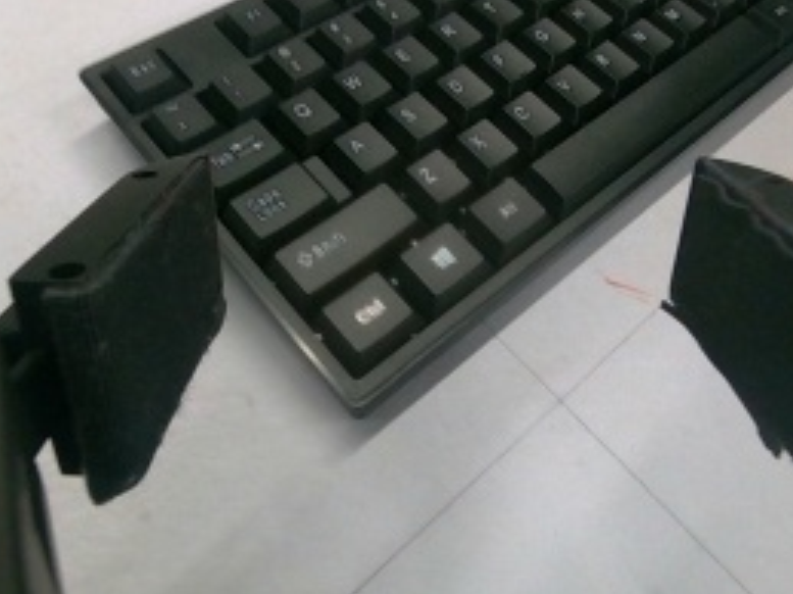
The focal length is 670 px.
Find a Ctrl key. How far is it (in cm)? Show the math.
Pixel: (368, 319)
Edges: (332, 348), (401, 297)
Apparent span = √((401 − 332)² + (348 − 297)²) = 86 px
Real span ≈ 2.0 cm
Depth = focal length × real span / apparent span = 670 × 2.0 / 86 = 15.6 cm
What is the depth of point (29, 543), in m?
0.053
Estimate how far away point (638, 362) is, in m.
0.177
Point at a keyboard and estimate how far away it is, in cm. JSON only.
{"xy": [430, 102], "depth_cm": 19.2}
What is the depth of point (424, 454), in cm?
15.8
